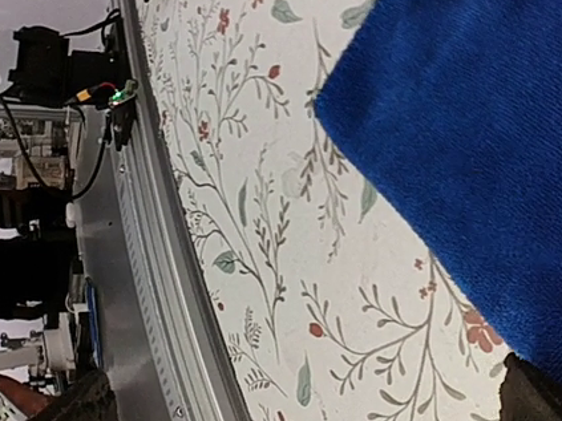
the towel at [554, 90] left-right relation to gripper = right
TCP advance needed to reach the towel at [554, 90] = 0.041 m
